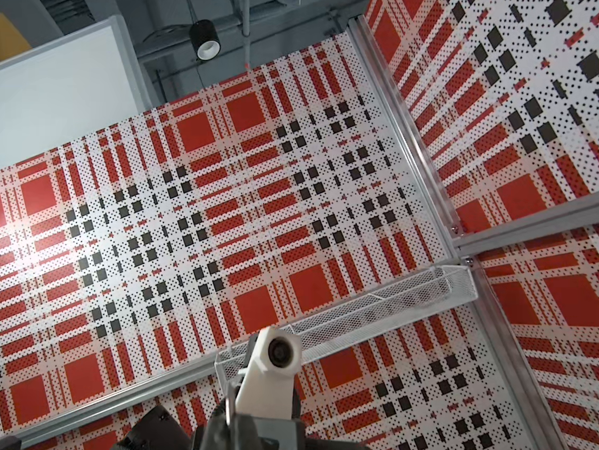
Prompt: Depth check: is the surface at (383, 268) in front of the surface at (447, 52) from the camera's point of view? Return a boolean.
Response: False

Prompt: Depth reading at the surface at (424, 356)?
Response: Approx. 71.9 cm.

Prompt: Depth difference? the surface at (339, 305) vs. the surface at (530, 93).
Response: Approx. 15.5 cm.

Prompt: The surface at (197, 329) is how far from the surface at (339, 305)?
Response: Approx. 27.8 cm.

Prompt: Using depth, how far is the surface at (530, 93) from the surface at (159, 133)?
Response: Approx. 63.1 cm.

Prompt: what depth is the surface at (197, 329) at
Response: Approx. 66.8 cm.

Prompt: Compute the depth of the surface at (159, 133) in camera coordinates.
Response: Approx. 74.1 cm.

